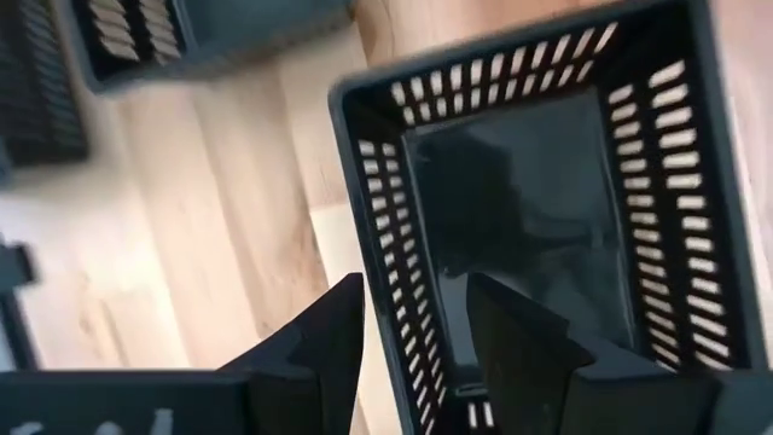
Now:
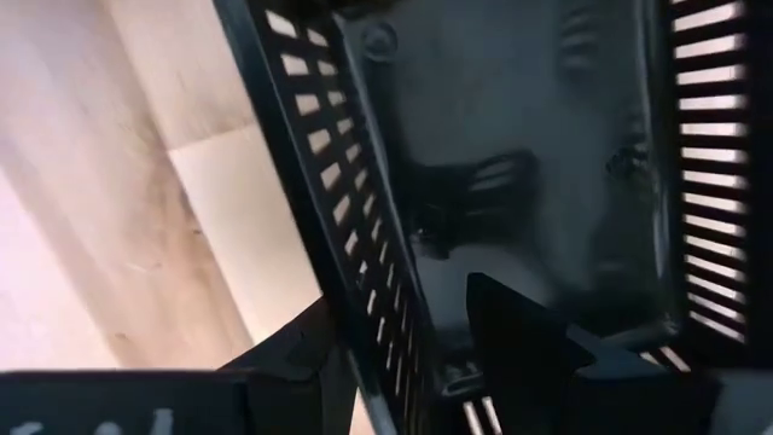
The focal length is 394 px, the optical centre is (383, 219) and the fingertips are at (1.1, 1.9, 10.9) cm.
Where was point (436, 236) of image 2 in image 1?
[454, 268]
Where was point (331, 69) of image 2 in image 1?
[395, 167]
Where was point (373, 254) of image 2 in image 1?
[409, 288]
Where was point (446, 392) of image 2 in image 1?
[457, 392]
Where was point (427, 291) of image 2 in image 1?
[449, 323]
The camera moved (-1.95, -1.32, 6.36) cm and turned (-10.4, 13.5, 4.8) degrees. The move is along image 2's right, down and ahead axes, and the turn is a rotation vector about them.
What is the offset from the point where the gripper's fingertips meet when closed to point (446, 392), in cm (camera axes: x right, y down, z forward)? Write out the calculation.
Match in image 1: (457, 392)
Lens distortion: small
Without the rotation = (457, 392) rotated by (10.4, -13.5, -4.8) degrees = (372, 307)
Shift in y = 307 − 392 = -85 px
Pixels from centre = 307 − 219 = 88 px
Depth = (focal length × move down − pixels from centre × move ahead) / shift = (394 × (-1.32) − 88 × 6.36) / (-85) = (-520.08 − 559.68) / (-85) = -1079.76 / (-85) = 12.7 cm
Right of the camera = (x − centre x) × depth / focal length = (446 − 383) × 12.7 / 394 = 2.0 cm
Down from the camera = (y − centre y) × depth / focal length = (392 − 219) × 12.7 / 394 = 5.6 cm
Offset = (right, down, depth) − fingertips = (2.0, 5.6, 12.7) − (1.1, 1.9, 10.9) = (0.9, 3.7, 1.8) cm
Is that point where the fingertips would close? no
